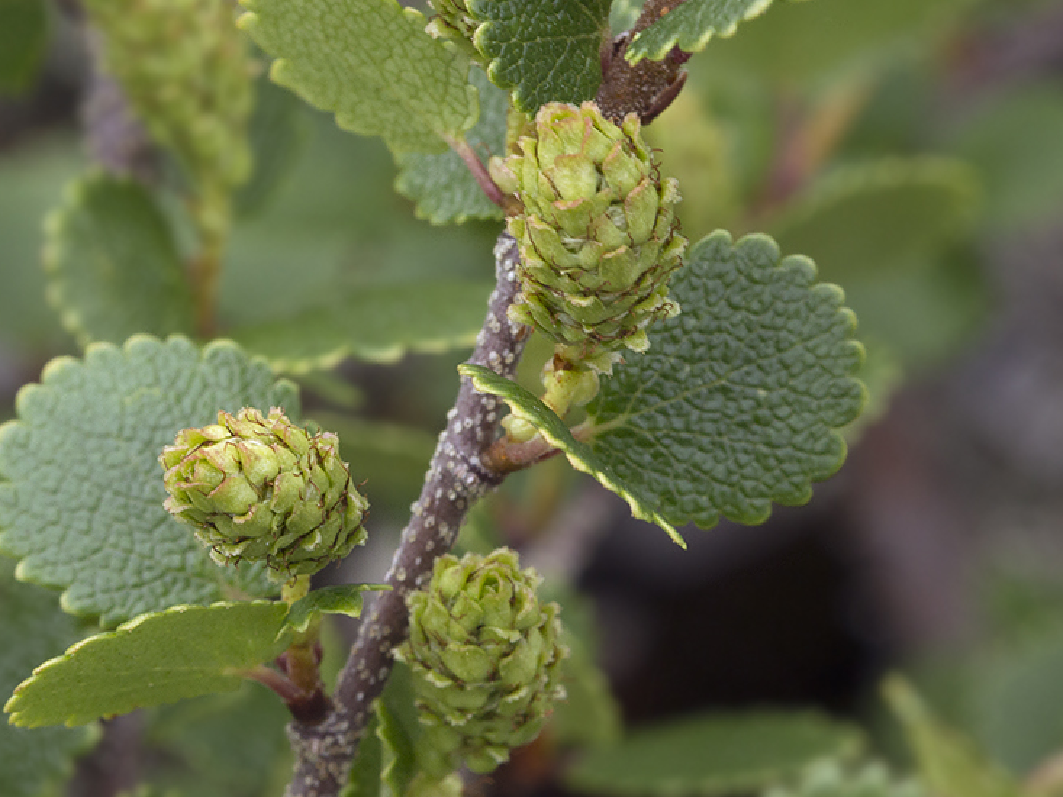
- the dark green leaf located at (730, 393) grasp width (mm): 10
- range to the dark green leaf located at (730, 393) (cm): 9.2
